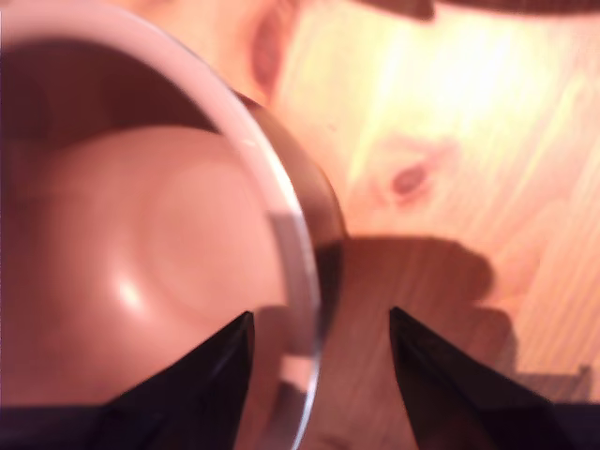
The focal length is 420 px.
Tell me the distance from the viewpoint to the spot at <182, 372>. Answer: Roughly 93 millimetres from the viewpoint.
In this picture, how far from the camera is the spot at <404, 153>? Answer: The depth is 184 millimetres.
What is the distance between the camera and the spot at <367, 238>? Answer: 194 millimetres from the camera.
